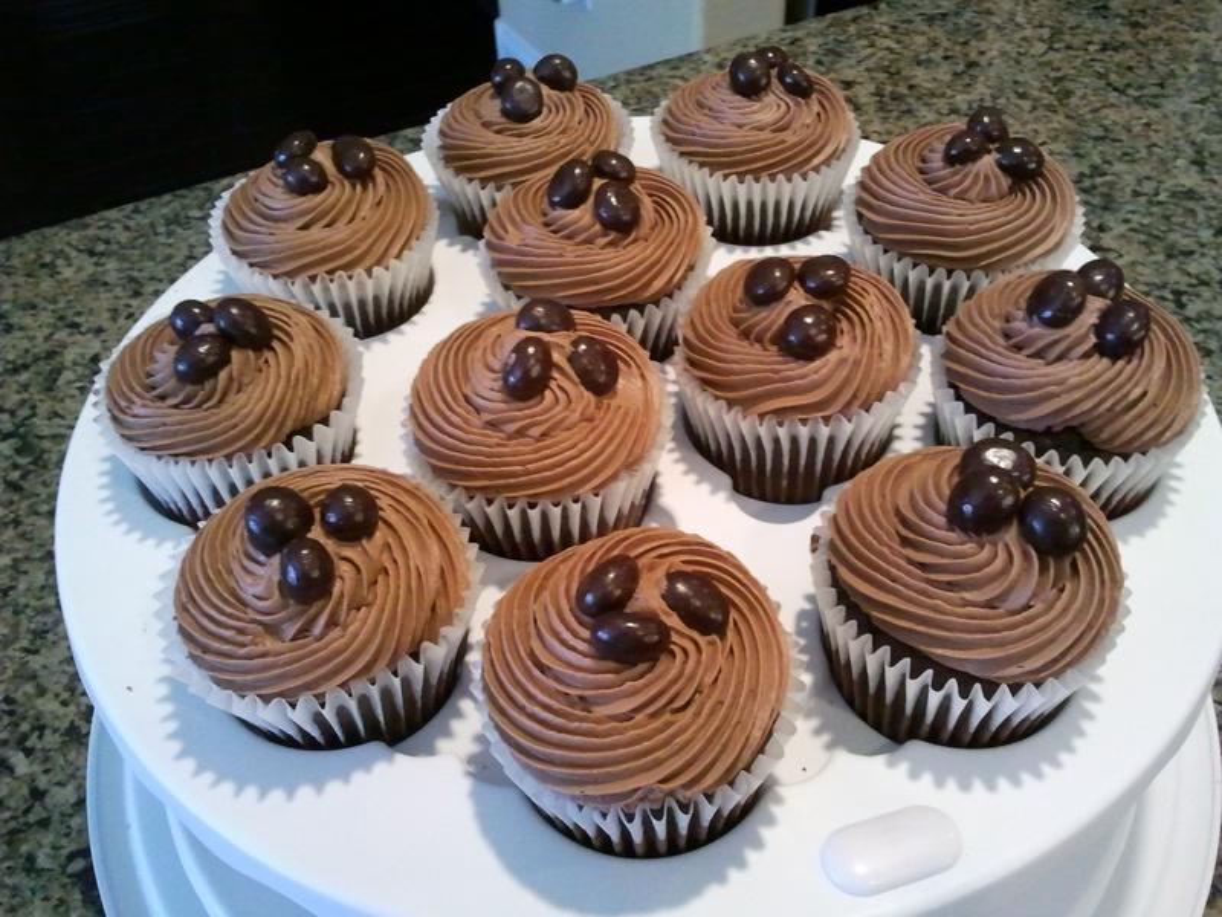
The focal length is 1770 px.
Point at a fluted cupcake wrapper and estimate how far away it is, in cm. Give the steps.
Location: (672, 809)
Edges: (535, 803), (773, 769)
Size in the image = sqrt((773 - 535)^2 + (803 - 769)^2) = 240 px
Physical size: about 5.3 cm
Distance = focal length * physical size / size in the image = 1770 * 5.3 / 240 = 39.1 cm
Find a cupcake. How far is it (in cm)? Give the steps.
Location: (637, 691)
Edges: (610, 535), (668, 853)
Size in the image = sqrt((668 - 610)^2 + (853 - 535)^2) = 323 px
Physical size: about 7.1 cm
Distance = focal length * physical size / size in the image = 1770 * 7.1 / 323 = 38.9 cm
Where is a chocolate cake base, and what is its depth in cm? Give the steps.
Location: (909, 709)
Edges: (821, 636), (1016, 740)
Size in the image = sqrt((1016 - 821)^2 + (740 - 636)^2) = 221 px
Physical size: about 5.2 cm
Distance = focal length * physical size / size in the image = 1770 * 5.2 / 221 = 41.6 cm
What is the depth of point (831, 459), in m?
0.473
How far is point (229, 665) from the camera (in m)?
0.405
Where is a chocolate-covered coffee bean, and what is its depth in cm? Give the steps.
Location: (630, 636)
Edges: (590, 636), (669, 638)
Size in the image = sqrt((669 - 590)^2 + (638 - 636)^2) = 79 px
Physical size: about 1.7 cm
Distance = focal length * physical size / size in the image = 1770 * 1.7 / 79 = 38.1 cm
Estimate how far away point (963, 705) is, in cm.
40.4
